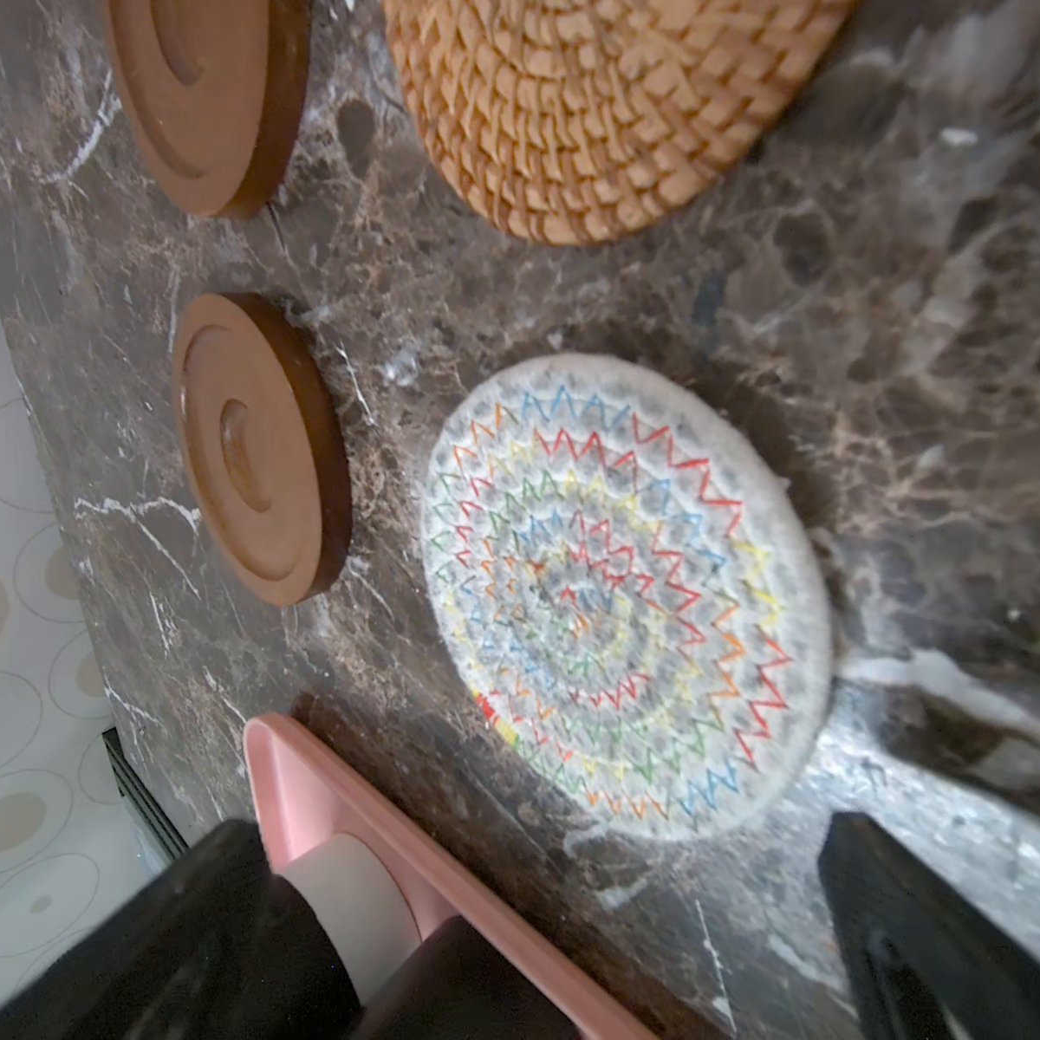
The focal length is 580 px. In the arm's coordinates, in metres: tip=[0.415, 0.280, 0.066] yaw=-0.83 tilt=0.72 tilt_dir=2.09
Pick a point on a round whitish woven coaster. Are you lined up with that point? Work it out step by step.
Round whitish woven coaster: at (624, 579)
Where the gripper would land if lowered vertically: (667, 715)
Error right in the picture ≈ -0.013 m
Error up in the picture ≈ 0.026 m
Picture right, in the arm's axes = (cos(yaw), sin(yaw)) = (cos(-0.83), sin(-0.83)) = (0.675, -0.738)
Picture up, in the arm's axes = (-sin(yaw), cos(yaw)) = (0.738, 0.675)
Move = error right × picture right + error up × picture up = -0.013 × (0.675, -0.738) + 0.026 × (0.738, 0.675) = (0.010, 0.027) m
New position = tip + move = (0.415, 0.280) + (0.010, 0.027) = (0.425, 0.307) m
Distance to move = √(0.010² + 0.027²) = 0.029 m
Lined up (within 0.02 m)? 0.029 ≥ 0.02, so no
